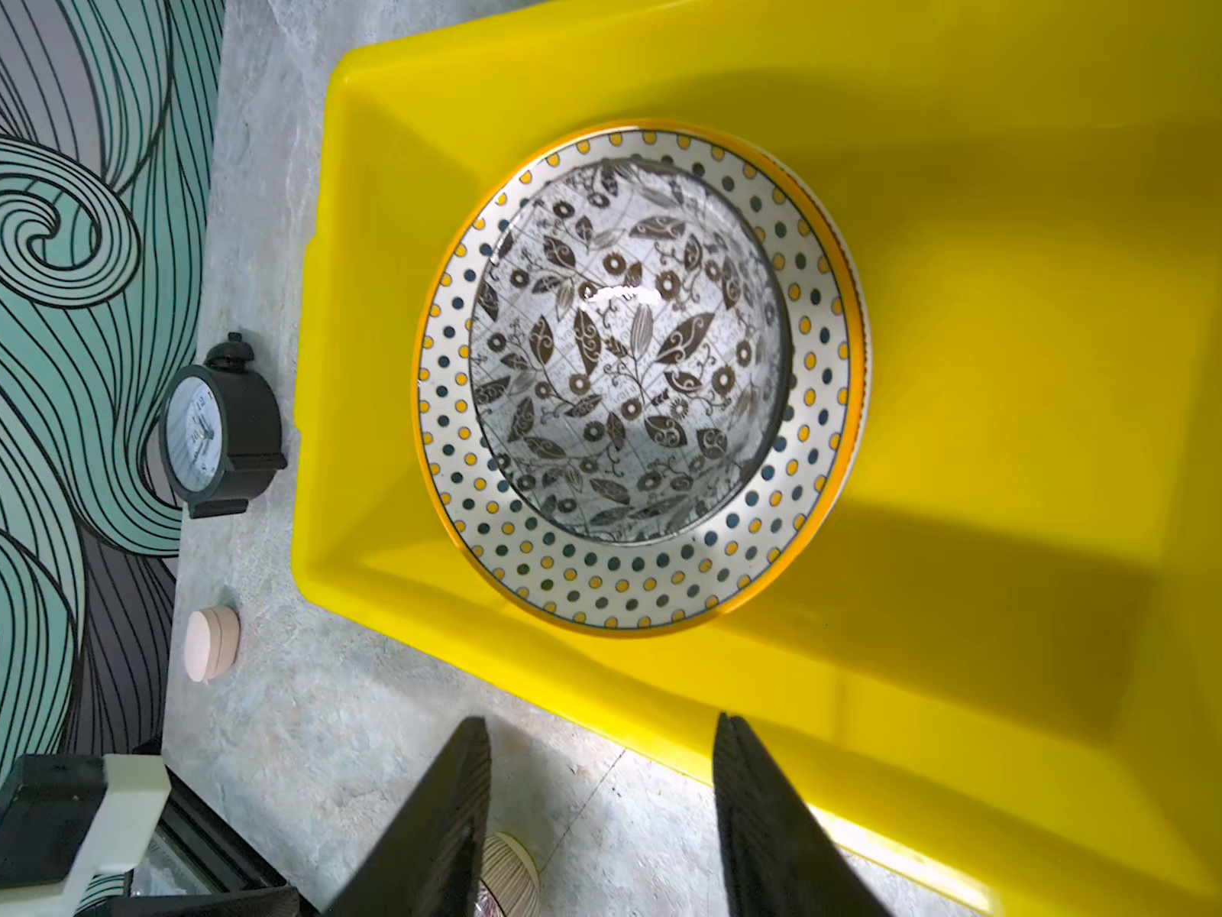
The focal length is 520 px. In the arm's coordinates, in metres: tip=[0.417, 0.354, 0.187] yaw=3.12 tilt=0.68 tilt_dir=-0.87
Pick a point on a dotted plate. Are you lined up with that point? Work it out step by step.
Dotted plate: at (560, 571)
Spot straight below the gripper: (735, 598)
Offset right in the picture: about -0.085 m
Offset up in the picture: about -0.001 m
Picture right, in the arm's axes = (cos(yaw), sin(yaw)) = (cos(3.12), sin(3.12)) = (-1.000, 0.022)
Picture up, in the arm's axes = (-sin(yaw), cos(yaw)) = (-0.022, -1.000)
Move = offset right * picture right + offset up * picture up = -0.085 * (-1.000, 0.022) + (-0.001) * (-0.022, -1.000) = (0.085, -0.001) m
New position = tip + move = (0.417, 0.354) + (0.085, -0.001) = (0.502, 0.353) m
Distance to move = sqrt(0.085^2 + (-0.001)^2) = 0.085 m
Lined up (within 0.02 m)? 0.085 >= 0.02, so no
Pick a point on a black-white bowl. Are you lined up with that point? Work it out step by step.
Black-white bowl: at (630, 350)
Spot straight below the gripper: (735, 598)
Offset right in the picture: about -0.037 m
Offset up in the picture: about 0.090 m
Picture right, in the arm's axes = (cos(yaw), sin(yaw)) = (cos(3.12), sin(3.12)) = (-1.000, 0.022)
Picture up, in the arm's axes = (-sin(yaw), cos(yaw)) = (-0.022, -1.000)
Move = offset right * picture right + offset up * picture up = -0.037 * (-1.000, 0.022) + 0.090 * (-0.022, -1.000) = (0.035, -0.091) m
New position = tip + move = (0.417, 0.354) + (0.035, -0.091) = (0.452, 0.263) m
Distance to move = sqrt(0.035^2 + (-0.091)^2) = 0.097 m
Lined up (within 0.02 m)? 0.097 >= 0.02, so no
